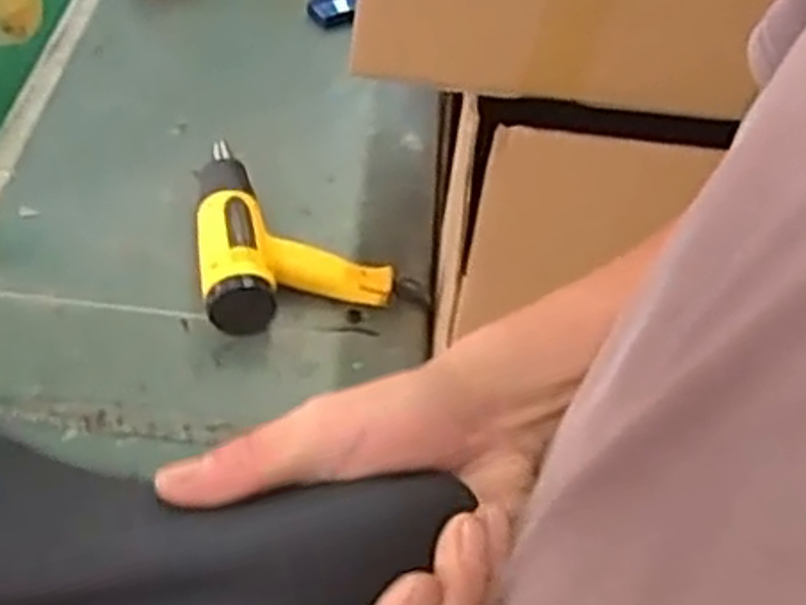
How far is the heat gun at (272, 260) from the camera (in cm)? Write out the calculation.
Edge pixels: (202, 168), (388, 306)
Physical size ≈ 24.8 cm
Apparent size = sqrt((388 - 202)^2 + (306 - 168)^2) = 232 px
Focal length ≈ 1050 px
Depth = focal length * physical size / apparent size = 1050 * 24.8 / 232 = 112.2 cm
